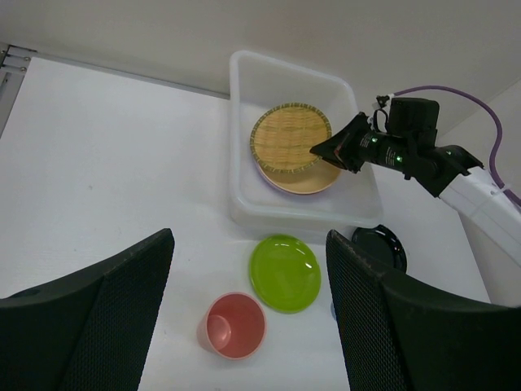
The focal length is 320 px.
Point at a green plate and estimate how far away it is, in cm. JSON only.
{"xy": [285, 270], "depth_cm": 62.6}
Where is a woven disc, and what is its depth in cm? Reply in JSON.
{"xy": [285, 134], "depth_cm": 72.8}
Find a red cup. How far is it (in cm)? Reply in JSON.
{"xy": [232, 326], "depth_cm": 51.1}
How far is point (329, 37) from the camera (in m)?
0.674
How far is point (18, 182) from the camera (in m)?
0.526
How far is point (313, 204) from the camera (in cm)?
72.9
